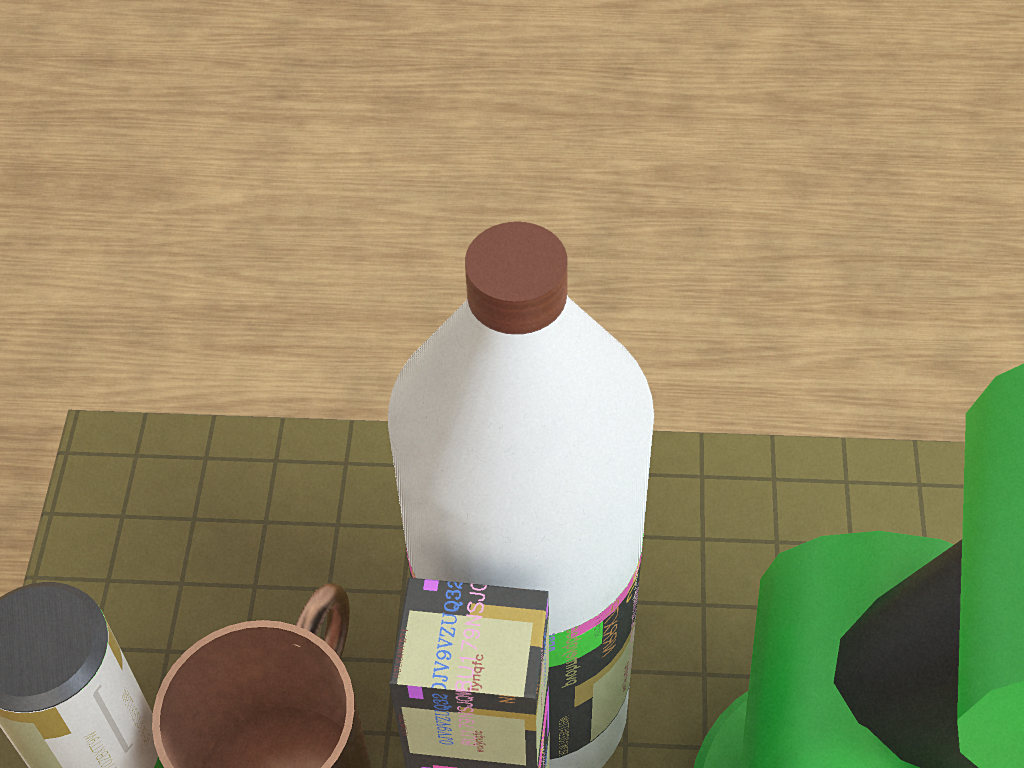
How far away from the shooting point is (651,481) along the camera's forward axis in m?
0.791

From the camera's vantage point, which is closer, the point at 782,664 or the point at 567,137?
the point at 782,664

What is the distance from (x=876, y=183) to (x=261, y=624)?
1.350 meters

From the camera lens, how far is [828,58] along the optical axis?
1978 millimetres

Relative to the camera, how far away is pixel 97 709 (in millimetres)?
610

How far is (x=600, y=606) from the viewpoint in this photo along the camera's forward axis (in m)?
0.574

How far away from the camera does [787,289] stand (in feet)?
5.816

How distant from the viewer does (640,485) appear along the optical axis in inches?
21.12

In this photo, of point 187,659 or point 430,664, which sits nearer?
point 430,664

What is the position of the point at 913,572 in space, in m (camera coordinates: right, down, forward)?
(0.142, 0.067, 0.573)

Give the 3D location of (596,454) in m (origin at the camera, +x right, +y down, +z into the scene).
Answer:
(0.026, 0.022, 0.507)

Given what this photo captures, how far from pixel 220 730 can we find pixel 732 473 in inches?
10.72

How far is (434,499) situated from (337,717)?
229 millimetres

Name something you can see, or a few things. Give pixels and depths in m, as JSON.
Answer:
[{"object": "mug", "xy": [264, 696], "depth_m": 0.710}]

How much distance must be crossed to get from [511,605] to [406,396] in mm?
75

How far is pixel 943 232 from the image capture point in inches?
71.45

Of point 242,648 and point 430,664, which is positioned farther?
point 242,648

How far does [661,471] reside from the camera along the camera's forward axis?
794 mm
